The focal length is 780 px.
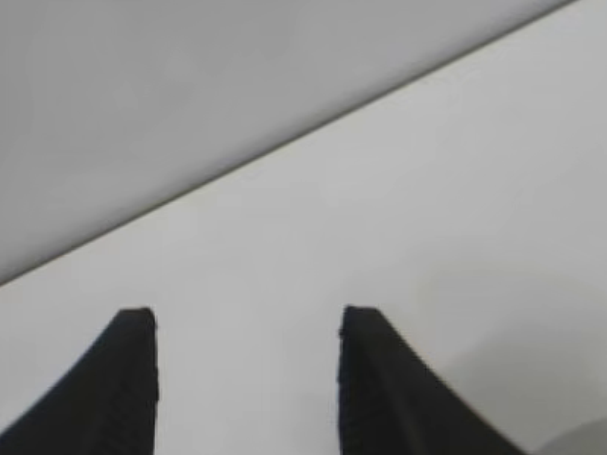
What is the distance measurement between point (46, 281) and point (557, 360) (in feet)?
0.824

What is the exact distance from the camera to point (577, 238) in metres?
0.421

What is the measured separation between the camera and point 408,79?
480 mm

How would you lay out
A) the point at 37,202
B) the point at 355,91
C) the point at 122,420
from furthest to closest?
1. the point at 355,91
2. the point at 37,202
3. the point at 122,420

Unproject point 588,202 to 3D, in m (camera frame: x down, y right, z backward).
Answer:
(-0.014, 0.152, -0.433)

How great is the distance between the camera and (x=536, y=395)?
1.233 ft

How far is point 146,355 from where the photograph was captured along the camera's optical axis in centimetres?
10.6

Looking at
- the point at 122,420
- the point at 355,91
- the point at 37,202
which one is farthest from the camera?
the point at 355,91

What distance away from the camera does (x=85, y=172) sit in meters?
0.362

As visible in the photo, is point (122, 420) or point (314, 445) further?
point (314, 445)

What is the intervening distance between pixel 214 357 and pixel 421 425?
0.977 feet

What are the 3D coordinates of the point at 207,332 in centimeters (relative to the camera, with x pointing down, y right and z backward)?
(5.2, -4.7, -38.5)

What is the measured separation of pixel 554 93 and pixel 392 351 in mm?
406

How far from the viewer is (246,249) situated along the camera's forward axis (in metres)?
0.408

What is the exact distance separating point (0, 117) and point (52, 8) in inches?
2.12

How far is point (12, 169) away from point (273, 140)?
156 millimetres

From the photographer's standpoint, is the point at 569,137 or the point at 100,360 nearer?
the point at 100,360

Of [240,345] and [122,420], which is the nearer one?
[122,420]

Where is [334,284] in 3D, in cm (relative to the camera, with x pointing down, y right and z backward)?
(2.9, 1.6, -40.2)

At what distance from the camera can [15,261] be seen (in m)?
0.388

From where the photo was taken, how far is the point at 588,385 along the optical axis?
1.239 ft

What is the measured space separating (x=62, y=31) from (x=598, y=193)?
295 millimetres

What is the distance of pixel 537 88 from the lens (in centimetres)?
47.9
